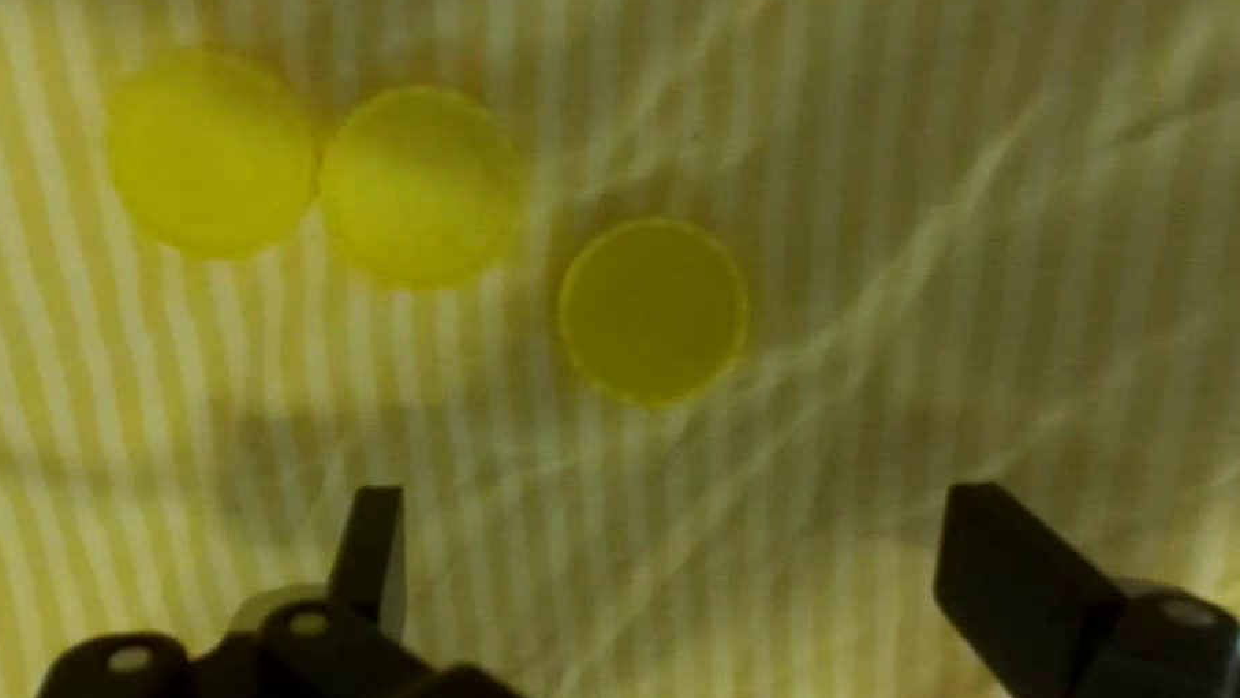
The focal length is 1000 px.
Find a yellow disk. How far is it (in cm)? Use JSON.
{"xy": [653, 290], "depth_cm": 16.8}
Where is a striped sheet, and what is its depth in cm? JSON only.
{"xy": [3, 433], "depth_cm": 17.5}
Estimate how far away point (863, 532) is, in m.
0.187
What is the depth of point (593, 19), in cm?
15.1
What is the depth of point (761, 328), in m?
0.173
